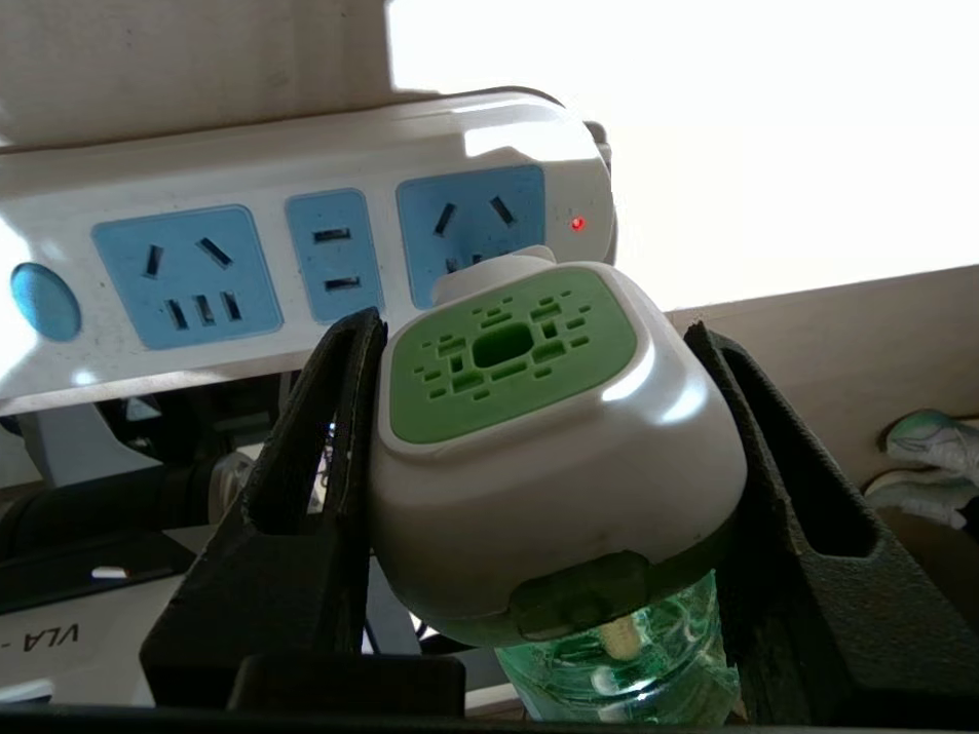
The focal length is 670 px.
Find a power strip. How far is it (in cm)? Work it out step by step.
Location: (57, 270)
Endpoints: (208, 133), (238, 362)
Size in the image = sqrt((238 - 208)**2 + (362 - 133)**2) = 231 px
Physical size ~ 5.7 cm
Distance from the camera = focal length * physical size / size in the image = 670 * 5.7 / 231 = 16.5 cm
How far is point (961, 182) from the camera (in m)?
0.201
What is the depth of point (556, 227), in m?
0.170
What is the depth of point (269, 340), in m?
0.172
